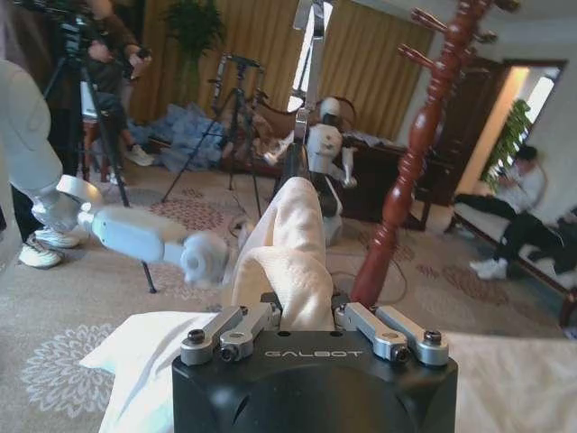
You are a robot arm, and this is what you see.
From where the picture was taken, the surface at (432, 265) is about 3.15 metres away.
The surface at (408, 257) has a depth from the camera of 3.18 metres.
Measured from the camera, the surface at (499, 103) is 4.67 metres away.
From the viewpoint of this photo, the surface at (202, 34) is 3.96 metres away.
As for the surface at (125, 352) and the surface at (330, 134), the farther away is the surface at (330, 134).
